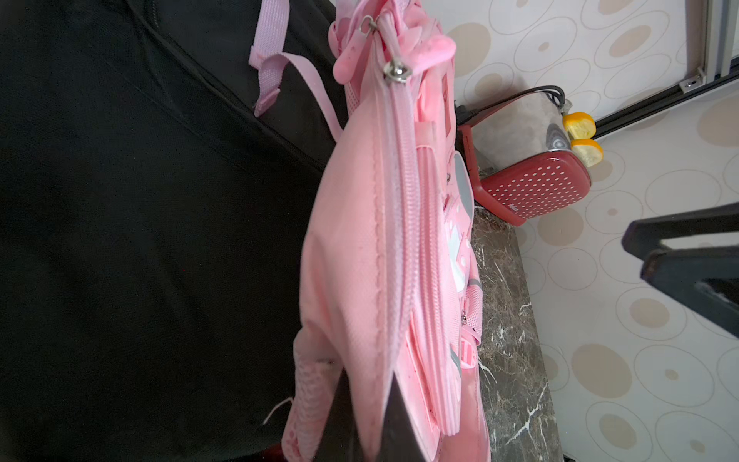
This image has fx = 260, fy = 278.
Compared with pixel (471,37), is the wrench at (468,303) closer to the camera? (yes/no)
no wrench visible
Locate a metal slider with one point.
(397,73)
